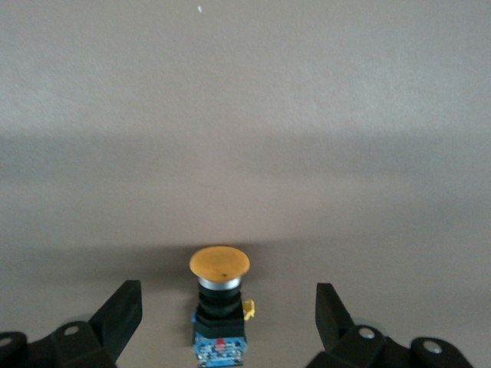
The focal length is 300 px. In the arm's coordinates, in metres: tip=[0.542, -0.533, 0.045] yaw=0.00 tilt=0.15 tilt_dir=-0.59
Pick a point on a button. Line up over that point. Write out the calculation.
Button: pixel (219, 303)
Where the gripper would land: (227, 282)
Error right in the picture ≈ -0.005 m
Error up in the picture ≈ -0.017 m
Picture right, in the arm's axes = (cos(yaw), sin(yaw)) = (cos(0.00), sin(0.00)) = (1.000, 0.000)
Picture up, in the arm's axes = (-sin(yaw), cos(yaw)) = (0.000, 1.000)
Move = error right * picture right + error up * picture up = -0.005 * (1.000, 0.000) + (-0.017) * (0.000, 1.000) = (-0.005, -0.017) m
New position = tip + move = (0.542, -0.533) + (-0.005, -0.017) = (0.537, -0.550) m
Length of the move = sqrt((-0.005)^2 + (-0.017)^2) = 0.018 m
Already lined up (within 0.02 m)? 0.018 < 0.02, so yes
